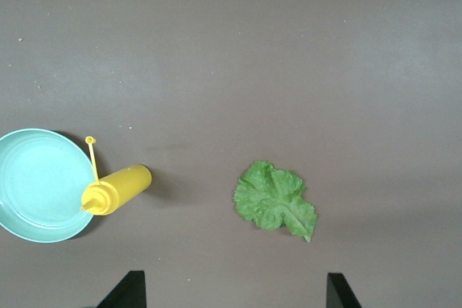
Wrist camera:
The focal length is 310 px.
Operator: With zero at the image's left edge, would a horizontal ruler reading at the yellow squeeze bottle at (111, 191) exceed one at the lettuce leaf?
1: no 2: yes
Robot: 1
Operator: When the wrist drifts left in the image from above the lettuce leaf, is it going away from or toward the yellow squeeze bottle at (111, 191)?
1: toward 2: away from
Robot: 1
